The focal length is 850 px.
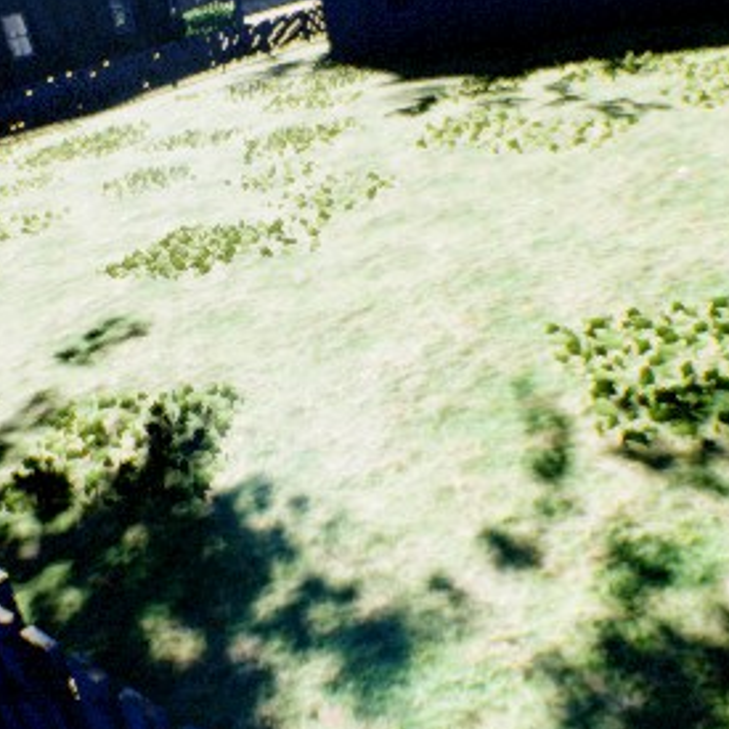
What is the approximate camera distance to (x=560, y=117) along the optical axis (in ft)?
39.9

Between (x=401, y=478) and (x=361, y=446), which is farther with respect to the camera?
(x=361, y=446)

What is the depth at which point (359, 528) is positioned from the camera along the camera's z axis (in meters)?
4.47

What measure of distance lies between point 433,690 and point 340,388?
2.65m

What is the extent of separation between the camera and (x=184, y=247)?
9.54 metres

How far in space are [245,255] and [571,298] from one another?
3.71 metres

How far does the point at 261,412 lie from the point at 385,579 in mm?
1933

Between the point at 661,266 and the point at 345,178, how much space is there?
5318 mm

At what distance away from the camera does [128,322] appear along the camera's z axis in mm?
7723

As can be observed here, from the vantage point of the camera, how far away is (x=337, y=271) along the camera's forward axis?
7.99 m

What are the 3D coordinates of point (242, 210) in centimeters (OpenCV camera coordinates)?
(-162, -200, 1070)

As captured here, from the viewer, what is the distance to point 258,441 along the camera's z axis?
540 centimetres

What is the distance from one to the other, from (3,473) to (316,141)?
969 cm

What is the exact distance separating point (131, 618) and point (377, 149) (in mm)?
9600

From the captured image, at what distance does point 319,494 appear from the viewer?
4.79 meters

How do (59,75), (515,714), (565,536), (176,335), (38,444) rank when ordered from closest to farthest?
(515,714), (565,536), (38,444), (176,335), (59,75)

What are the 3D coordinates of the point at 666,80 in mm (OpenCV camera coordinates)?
(4375, -4269, 13075)

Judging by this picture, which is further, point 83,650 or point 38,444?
point 38,444

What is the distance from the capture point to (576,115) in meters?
12.1

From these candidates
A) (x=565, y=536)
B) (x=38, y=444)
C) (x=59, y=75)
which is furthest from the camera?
(x=59, y=75)

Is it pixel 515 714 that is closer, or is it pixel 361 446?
pixel 515 714

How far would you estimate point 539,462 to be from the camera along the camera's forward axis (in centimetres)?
477

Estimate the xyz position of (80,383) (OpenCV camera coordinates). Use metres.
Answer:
(-2.32, 0.14, 6.64)
